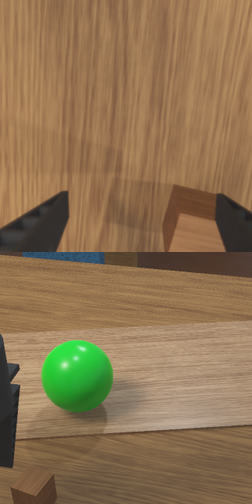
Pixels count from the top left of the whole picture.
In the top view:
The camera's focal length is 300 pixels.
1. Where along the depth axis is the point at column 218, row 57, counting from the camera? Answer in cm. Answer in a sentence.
It's roughly 13.6 cm from the lens.
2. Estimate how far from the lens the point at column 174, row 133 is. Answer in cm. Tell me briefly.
Looks like 14.5 cm.
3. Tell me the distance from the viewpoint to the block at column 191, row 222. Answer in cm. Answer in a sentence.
I'd estimate 12.2 cm.
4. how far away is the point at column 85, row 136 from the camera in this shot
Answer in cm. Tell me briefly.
14.8 cm, roughly.
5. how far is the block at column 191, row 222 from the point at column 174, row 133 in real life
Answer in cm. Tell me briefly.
Looks like 4.3 cm.
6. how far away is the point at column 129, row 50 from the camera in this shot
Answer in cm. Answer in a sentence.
Its depth is about 13.8 cm.
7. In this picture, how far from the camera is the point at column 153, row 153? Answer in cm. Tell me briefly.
Looks like 14.8 cm.
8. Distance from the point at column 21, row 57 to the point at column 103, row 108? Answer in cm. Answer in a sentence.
I'd say 4.5 cm.
